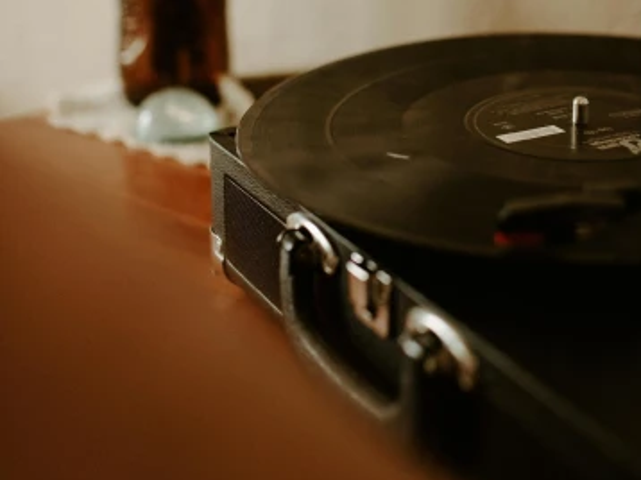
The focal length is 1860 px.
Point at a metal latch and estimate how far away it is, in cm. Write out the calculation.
Location: (369, 294)
Opposite edges: (357, 255), (384, 337)
Size in pixels = sqrt((384 - 357)^2 + (337 - 255)^2) = 86 px
Actual size: about 3.4 cm
Distance = focal length * actual size / size in pixels = 1860 * 3.4 / 86 = 73.5 cm
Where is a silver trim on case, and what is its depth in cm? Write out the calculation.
Location: (446, 341)
Opposite edges: (412, 308), (477, 377)
Size in pixels = sqrt((477 - 412)^2 + (377 - 308)^2) = 95 px
Actual size: about 3.4 cm
Distance = focal length * actual size / size in pixels = 1860 * 3.4 / 95 = 66.6 cm
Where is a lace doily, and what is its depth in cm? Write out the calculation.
Location: (122, 119)
Opposite edges: (47, 115), (237, 122)
Size in pixels = sqrt((237 - 47)^2 + (122 - 115)^2) = 190 px
Actual size: about 12.0 cm
Distance = focal length * actual size / size in pixels = 1860 * 12.0 / 190 = 117.5 cm
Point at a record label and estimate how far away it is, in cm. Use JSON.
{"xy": [589, 140], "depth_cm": 82.7}
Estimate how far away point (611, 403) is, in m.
0.64
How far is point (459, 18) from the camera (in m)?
1.27
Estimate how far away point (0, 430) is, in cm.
71.4
